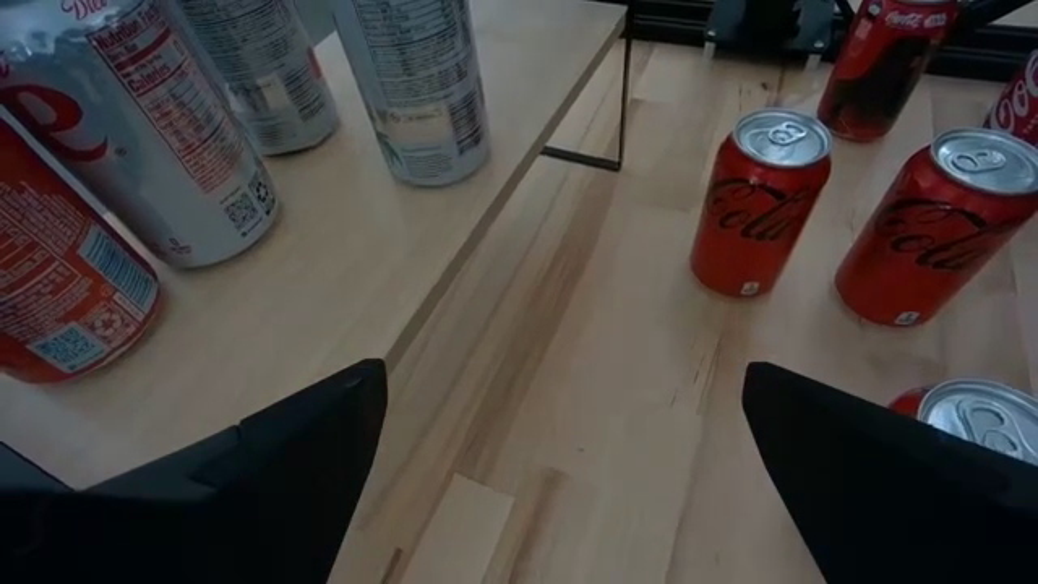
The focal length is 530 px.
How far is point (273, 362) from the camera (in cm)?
21.2
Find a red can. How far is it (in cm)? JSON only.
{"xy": [899, 30], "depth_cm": 40.2}
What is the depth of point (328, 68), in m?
0.349
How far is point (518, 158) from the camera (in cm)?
27.7
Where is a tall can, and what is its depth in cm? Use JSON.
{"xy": [109, 94], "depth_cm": 17.9}
